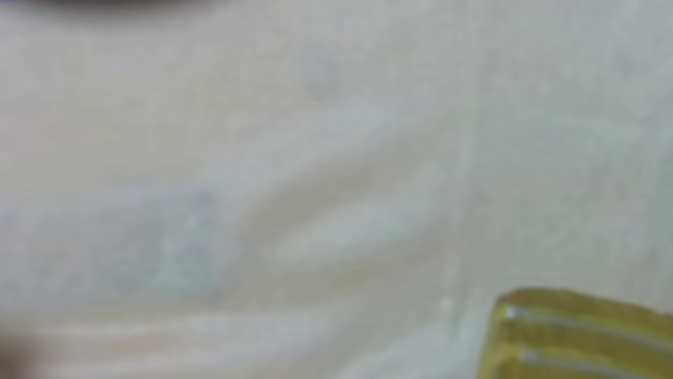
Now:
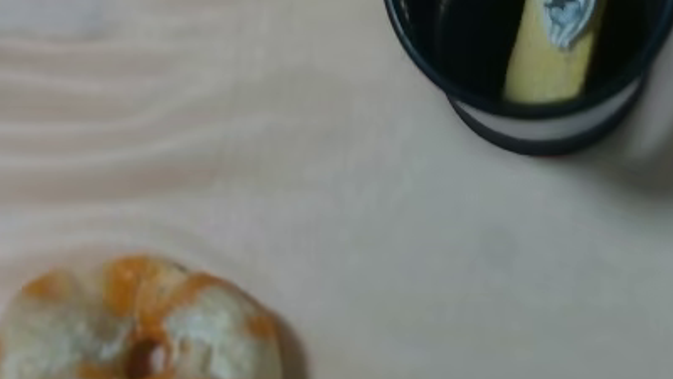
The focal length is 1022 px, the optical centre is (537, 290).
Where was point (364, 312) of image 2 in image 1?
out of view
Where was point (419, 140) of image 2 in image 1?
out of view
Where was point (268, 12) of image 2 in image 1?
[455, 233]
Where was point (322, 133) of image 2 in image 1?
out of view
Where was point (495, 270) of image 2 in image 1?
out of view
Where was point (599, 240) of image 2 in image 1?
out of view
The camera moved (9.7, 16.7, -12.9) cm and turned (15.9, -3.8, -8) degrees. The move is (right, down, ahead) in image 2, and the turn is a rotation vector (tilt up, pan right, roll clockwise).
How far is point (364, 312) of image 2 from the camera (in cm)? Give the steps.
Match in image 1: out of view, so can't triangulate
Estimated depth ≈ 39.9 cm
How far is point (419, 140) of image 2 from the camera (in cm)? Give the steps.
Match in image 1: out of view, so can't triangulate
Estimated depth ≈ 39.9 cm
